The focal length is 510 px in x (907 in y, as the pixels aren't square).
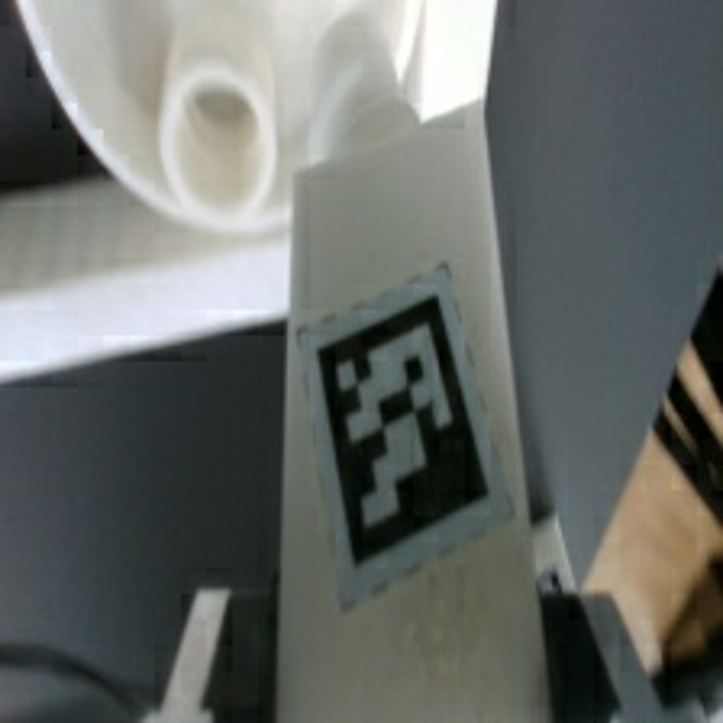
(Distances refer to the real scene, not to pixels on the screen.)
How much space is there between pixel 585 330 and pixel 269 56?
0.580ft

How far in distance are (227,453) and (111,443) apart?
0.049m

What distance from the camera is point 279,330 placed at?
217 mm

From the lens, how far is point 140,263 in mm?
159

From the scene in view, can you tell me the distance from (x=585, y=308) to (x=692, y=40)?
0.255ft

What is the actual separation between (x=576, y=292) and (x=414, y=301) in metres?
0.189

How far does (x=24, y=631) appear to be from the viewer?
265mm

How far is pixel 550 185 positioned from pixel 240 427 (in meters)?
0.149

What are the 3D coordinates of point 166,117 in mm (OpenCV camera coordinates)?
(-57, -38, 144)

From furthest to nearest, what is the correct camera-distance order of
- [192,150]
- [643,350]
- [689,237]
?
[643,350] → [689,237] → [192,150]

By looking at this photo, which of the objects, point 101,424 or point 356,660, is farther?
point 101,424

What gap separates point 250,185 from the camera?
0.493ft

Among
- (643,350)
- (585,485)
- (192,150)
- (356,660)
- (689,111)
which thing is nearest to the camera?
(356,660)

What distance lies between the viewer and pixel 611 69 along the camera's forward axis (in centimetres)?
19.6

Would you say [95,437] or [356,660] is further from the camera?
[95,437]

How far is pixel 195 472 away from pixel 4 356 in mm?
92

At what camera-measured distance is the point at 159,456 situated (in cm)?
23.3

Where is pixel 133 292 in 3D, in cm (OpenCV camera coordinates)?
(-7.3, -1.1, 16.0)

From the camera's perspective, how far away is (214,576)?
0.279 metres

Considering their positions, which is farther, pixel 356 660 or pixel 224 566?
pixel 224 566

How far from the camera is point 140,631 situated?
286 mm

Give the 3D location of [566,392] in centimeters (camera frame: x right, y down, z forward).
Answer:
(10.6, 1.1, 27.1)

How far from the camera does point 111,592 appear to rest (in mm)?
266
